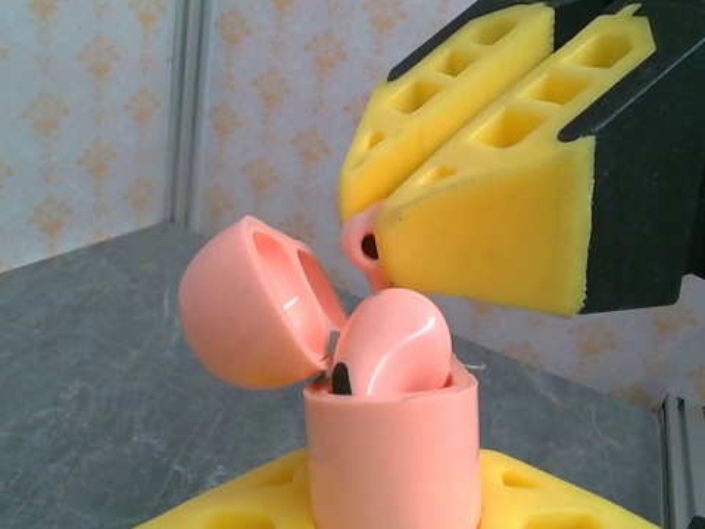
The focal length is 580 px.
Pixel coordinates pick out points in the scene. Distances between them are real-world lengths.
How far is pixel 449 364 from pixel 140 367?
1.697 ft

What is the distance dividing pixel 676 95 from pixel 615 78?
0.010m

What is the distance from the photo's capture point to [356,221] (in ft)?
0.351

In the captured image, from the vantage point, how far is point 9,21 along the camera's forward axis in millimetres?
604

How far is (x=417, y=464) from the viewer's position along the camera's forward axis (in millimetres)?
65

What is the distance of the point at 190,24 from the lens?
786mm

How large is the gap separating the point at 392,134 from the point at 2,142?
25.85 inches

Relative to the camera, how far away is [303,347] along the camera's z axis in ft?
0.279

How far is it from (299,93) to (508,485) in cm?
74.4

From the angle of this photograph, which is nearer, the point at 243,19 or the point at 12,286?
the point at 12,286

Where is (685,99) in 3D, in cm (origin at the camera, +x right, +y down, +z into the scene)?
(5.6, -2.8, 9.4)

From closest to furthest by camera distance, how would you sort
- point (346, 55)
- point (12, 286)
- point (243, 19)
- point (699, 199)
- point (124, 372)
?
1. point (699, 199)
2. point (124, 372)
3. point (12, 286)
4. point (346, 55)
5. point (243, 19)

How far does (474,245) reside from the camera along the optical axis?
3.89 inches

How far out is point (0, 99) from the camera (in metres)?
0.623

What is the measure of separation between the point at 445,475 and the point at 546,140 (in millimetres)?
55

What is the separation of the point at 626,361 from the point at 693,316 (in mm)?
95

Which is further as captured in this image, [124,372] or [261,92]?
[261,92]

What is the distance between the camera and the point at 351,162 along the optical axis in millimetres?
115

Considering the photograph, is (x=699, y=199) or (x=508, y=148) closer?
(x=508, y=148)

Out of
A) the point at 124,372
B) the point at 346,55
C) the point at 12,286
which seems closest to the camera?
the point at 124,372

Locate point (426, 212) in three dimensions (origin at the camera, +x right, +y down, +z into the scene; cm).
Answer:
(1.2, -0.9, 9.7)

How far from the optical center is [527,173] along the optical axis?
90 mm

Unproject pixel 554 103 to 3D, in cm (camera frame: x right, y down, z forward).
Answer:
(3.7, -2.9, 10.4)
